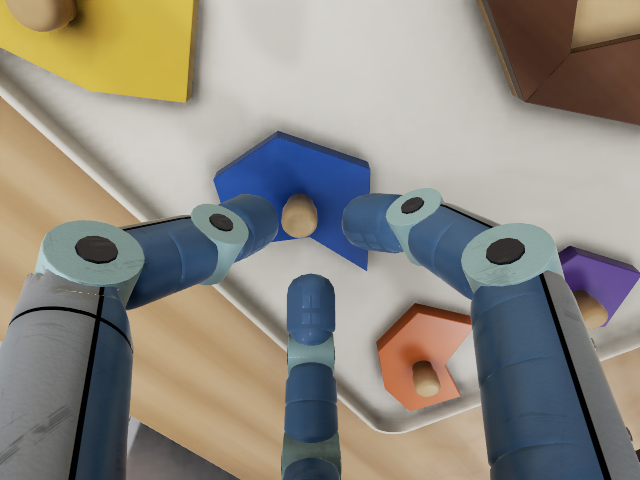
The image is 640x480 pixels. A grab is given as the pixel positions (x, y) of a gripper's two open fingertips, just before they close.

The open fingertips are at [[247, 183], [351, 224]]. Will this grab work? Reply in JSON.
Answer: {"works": true}

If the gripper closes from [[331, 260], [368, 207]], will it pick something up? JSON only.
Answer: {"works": false, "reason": "misses"}

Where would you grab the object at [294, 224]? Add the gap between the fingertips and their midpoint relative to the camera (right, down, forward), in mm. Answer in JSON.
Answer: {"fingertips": [[257, 203], [340, 211]], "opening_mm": 36, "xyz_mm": [-9, -14, 169]}

